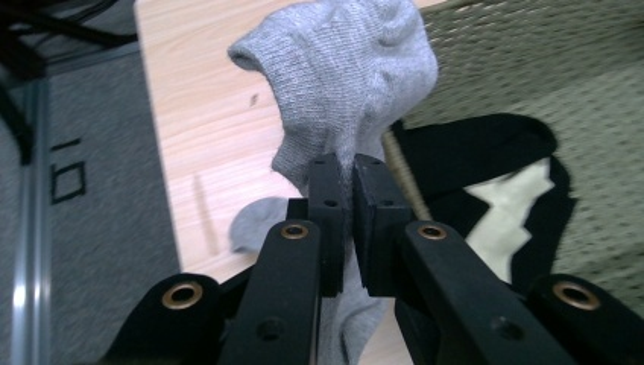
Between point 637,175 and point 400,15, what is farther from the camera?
point 637,175

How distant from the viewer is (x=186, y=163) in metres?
0.34

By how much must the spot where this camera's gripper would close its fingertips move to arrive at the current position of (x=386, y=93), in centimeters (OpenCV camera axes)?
(1.5, -3.6, 1.6)

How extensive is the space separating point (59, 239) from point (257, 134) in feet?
3.17

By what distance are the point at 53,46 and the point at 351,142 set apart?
1600 mm

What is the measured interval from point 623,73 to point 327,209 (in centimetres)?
43.6

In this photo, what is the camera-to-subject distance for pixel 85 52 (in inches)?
48.19

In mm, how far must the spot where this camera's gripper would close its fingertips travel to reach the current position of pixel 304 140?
27

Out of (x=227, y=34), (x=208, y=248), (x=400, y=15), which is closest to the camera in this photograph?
(x=400, y=15)

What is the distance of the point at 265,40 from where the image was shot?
0.11 metres

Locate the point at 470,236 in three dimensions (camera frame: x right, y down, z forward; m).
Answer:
(0.123, 0.044, 0.273)

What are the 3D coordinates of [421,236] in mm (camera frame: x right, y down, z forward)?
(22, 12, 75)

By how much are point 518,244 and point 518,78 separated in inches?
7.51

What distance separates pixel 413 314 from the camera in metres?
0.08

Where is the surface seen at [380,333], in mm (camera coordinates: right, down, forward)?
(49, 127, 276)

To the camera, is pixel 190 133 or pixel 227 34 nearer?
pixel 190 133

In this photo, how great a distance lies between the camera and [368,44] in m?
0.12

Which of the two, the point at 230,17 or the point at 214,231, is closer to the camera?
the point at 214,231

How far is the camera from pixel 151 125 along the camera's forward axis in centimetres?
109.1

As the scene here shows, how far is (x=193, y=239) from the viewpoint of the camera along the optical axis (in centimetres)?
31.1

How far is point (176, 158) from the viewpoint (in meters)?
0.34

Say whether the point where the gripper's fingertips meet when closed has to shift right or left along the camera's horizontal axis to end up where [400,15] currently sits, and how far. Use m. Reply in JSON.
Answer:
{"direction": "right", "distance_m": 0.021}

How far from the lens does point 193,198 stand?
0.33 meters

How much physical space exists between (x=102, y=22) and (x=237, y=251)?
1428 mm

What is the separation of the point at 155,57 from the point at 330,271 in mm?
403

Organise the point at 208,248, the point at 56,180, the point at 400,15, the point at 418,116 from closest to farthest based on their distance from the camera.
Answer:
the point at 400,15 < the point at 208,248 < the point at 418,116 < the point at 56,180

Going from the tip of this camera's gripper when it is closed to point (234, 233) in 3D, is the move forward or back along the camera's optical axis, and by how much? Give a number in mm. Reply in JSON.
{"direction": "forward", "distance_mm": 189}
